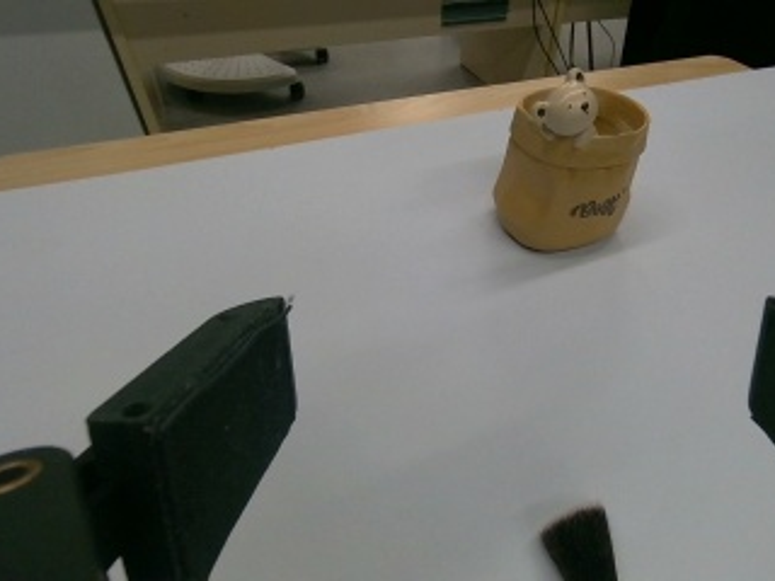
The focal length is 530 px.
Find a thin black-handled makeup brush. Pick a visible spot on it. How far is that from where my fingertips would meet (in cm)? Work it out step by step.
Where the fingertips would meet: pixel (513, 325), depth ≈ 11.4 cm
Thin black-handled makeup brush: pixel (575, 536), depth ≈ 19.5 cm
Forward = object depth − fingertip depth = 19.5 − 11.4 = 8.1 cm
Right of the fingertips ≈ 3.0 cm
Down from the fingertips ≈ 8.4 cm
Straight-line distance = √(forward² + right² + down²) = √(8.1² + 3.0² + 8.4²) = 12.0 cm
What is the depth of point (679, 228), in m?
0.355
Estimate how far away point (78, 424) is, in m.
0.223
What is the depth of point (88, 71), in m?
1.147
